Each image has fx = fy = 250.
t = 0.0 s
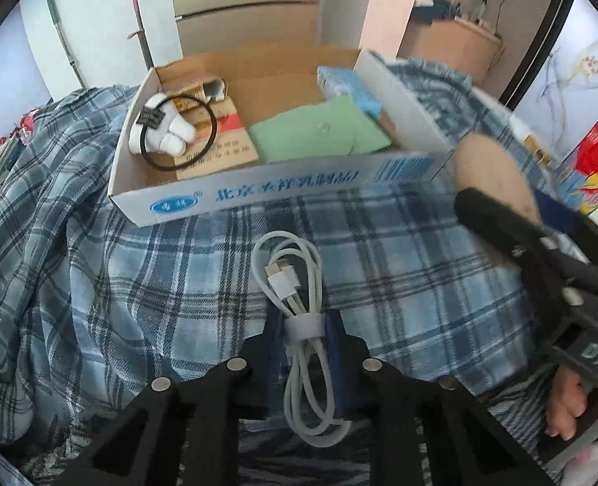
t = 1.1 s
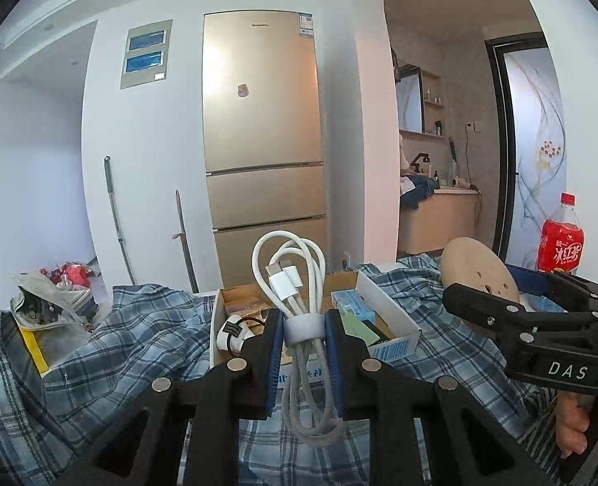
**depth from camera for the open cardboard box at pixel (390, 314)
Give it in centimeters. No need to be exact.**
33 cm

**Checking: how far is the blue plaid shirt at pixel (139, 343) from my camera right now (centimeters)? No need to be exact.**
27 cm

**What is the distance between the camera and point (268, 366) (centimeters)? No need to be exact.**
8 cm

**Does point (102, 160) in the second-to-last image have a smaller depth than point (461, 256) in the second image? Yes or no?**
No

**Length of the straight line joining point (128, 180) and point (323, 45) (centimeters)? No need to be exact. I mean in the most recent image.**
160 cm

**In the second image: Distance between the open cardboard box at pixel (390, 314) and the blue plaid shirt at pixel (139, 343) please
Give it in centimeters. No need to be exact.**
35 cm

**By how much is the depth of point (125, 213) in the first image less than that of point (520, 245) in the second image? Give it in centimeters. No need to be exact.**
127 cm

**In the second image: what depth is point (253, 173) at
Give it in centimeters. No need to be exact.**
104 cm

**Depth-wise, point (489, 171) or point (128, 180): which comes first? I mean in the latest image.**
Point (128, 180)

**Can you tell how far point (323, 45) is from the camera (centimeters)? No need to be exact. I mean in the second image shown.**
138 cm

